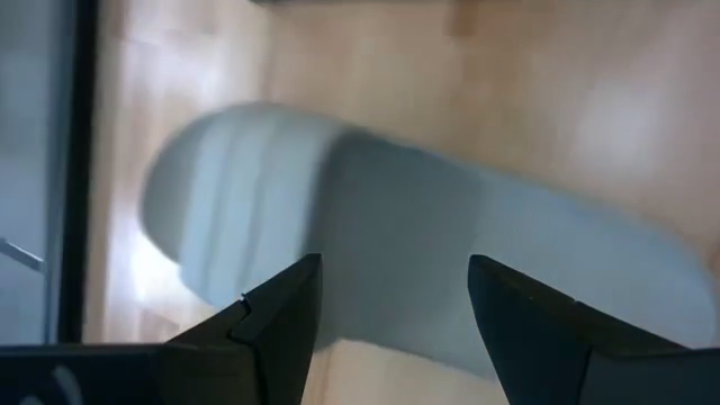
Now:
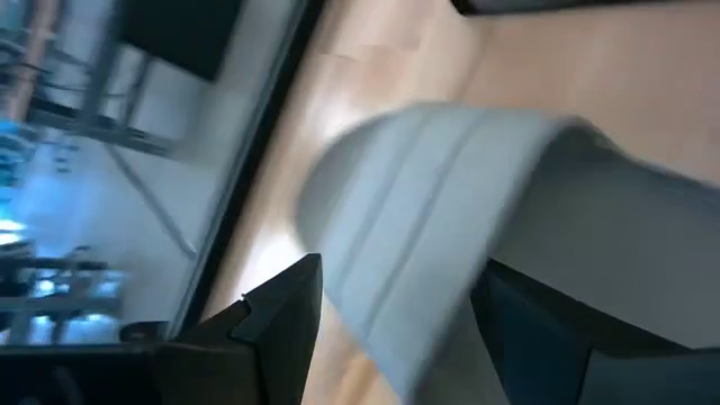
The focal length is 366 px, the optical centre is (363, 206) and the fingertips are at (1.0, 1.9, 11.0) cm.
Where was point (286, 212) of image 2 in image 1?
[136, 217]
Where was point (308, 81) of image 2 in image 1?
[113, 71]
